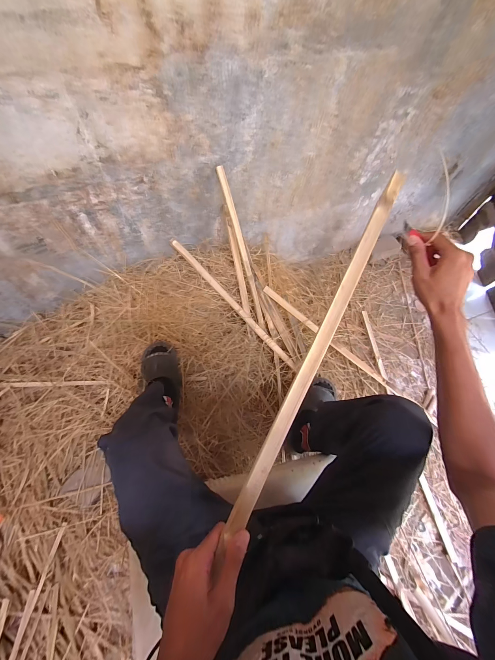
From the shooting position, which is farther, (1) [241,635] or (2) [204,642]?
(1) [241,635]

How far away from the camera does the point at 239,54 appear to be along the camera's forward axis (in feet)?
1.782

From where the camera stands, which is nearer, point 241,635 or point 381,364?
point 241,635

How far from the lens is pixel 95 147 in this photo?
591 millimetres

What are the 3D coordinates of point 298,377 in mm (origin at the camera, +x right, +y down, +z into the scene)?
(73, 69, 349)

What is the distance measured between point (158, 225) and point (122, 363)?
0.503 metres

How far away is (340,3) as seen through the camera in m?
0.530

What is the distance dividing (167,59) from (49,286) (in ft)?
2.462

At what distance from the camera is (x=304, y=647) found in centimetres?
27.2

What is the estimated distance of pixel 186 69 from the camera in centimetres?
53.3

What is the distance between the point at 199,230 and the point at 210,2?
542 mm

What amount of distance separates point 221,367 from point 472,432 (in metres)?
0.683

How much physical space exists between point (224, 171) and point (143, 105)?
0.248 metres

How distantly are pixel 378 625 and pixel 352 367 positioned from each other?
822 mm

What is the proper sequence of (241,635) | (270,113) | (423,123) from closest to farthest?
(241,635)
(270,113)
(423,123)

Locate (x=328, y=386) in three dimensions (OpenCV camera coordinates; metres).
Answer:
(0.298, 0.209, 0.891)

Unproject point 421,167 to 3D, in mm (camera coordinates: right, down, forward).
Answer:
(718, -669, 993)

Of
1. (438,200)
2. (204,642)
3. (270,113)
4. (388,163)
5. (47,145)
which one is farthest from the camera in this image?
(438,200)

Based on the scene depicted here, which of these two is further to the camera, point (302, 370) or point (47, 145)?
point (47, 145)

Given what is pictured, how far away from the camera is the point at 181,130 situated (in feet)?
2.055

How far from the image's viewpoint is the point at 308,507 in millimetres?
468

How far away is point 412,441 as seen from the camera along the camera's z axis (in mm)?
453

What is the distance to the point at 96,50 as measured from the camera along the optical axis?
0.469 metres
